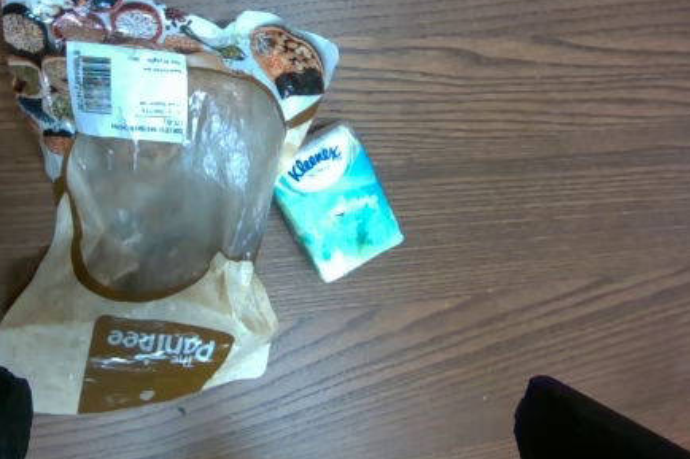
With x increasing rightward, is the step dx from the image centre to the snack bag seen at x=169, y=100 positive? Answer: No.
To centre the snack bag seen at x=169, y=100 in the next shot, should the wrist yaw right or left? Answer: Left.
